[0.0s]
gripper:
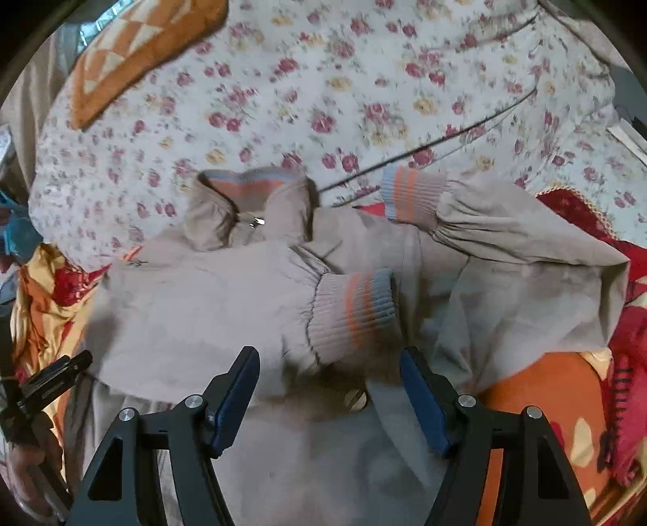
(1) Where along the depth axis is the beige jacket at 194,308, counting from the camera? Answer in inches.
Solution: 8.7 inches
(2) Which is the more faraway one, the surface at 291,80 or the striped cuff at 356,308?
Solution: the surface at 291,80
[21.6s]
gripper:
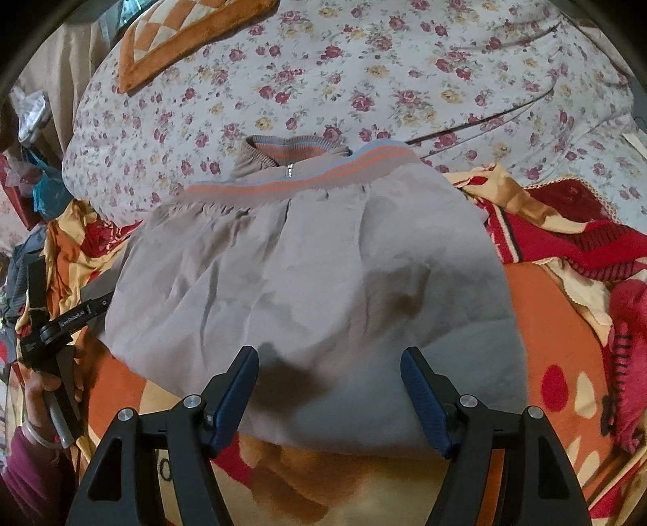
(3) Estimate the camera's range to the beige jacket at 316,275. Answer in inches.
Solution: 6.3 inches
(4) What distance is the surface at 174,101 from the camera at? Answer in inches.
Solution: 12.2 inches
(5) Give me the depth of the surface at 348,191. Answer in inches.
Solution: 9.1 inches
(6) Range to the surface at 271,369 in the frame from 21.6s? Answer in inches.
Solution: 5.1 inches
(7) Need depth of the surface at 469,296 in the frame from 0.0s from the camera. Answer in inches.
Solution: 5.7 inches
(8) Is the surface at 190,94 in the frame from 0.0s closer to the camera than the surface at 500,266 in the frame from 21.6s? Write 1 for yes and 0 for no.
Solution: 0
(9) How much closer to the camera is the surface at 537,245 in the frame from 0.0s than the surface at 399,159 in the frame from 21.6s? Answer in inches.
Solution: 3.9 inches
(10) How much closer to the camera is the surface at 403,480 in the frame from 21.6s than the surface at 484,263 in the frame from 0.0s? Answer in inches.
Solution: 2.6 inches
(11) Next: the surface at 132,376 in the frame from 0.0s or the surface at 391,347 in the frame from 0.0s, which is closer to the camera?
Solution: the surface at 391,347 in the frame from 0.0s
